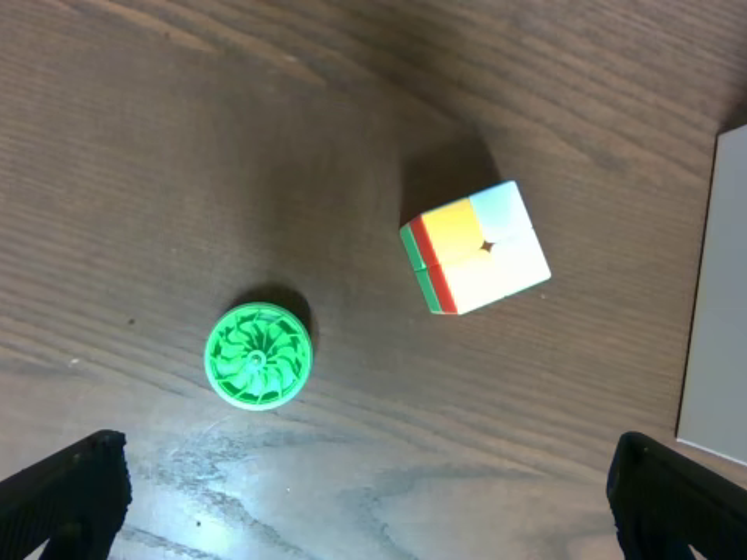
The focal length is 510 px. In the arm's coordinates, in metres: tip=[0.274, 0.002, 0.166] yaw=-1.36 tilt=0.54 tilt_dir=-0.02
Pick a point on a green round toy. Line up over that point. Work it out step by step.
Green round toy: pixel (259, 353)
Going straight down, the gripper lands at: (312, 366)
Offset right in the picture ≈ -0.027 m
Offset up in the picture ≈ 0.009 m
Picture right, in the arm's axes = (cos(yaw), sin(yaw)) = (cos(-1.36), sin(-1.36)) = (0.209, -0.978)
Picture up, in the arm's axes = (-sin(yaw), cos(yaw)) = (0.978, 0.209)
Move = offset right × picture right + offset up × picture up = -0.027 × (0.209, -0.978) + 0.009 × (0.978, 0.209) = (0.003, 0.028) m
New position = tip + move = (0.274, 0.002) + (0.003, 0.028) = (0.277, 0.030) m
Distance to move = √(0.003² + 0.028²) = 0.028 m
Lined up before moving (within 0.02 m)? 0.028 ≥ 0.02, so no
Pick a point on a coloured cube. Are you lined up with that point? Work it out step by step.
Coloured cube: pixel (476, 248)
Going straight down, the gripper lands at: (312, 366)
Offset right in the picture ≈ 0.071 m
Offset up in the picture ≈ 0.059 m
Picture right, in the arm's axes = (cos(yaw), sin(yaw)) = (cos(-1.36), sin(-1.36)) = (0.209, -0.978)
Picture up, in the arm's axes = (-sin(yaw), cos(yaw)) = (0.978, 0.209)
Move = offset right × picture right + offset up × picture up = 0.071 × (0.209, -0.978) + 0.059 × (0.978, 0.209) = (0.073, -0.057) m
New position = tip + move = (0.274, 0.002) + (0.073, -0.057) = (0.347, -0.055) m
Distance to move = √(0.073² + (-0.057)²) = 0.093 m
Lined up (within 0.02 m)? 0.093 ≥ 0.02, so no
